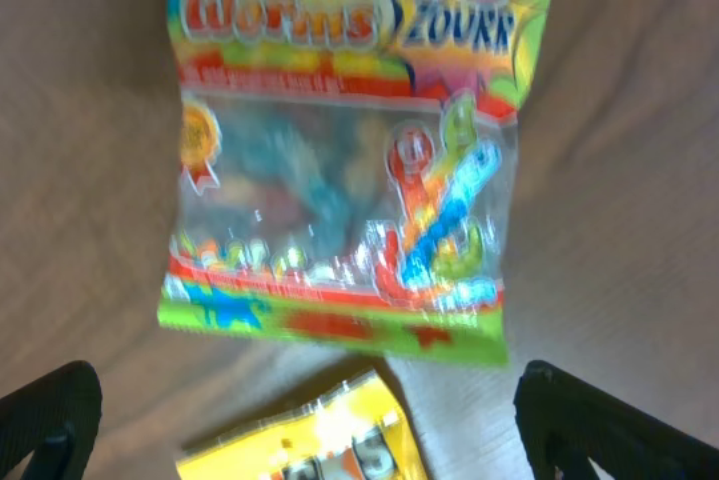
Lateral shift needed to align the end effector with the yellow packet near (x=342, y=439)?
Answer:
Right: 0.016 m
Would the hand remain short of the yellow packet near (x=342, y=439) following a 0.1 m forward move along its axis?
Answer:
No
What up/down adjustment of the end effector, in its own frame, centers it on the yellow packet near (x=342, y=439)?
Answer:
Down: 0.086 m
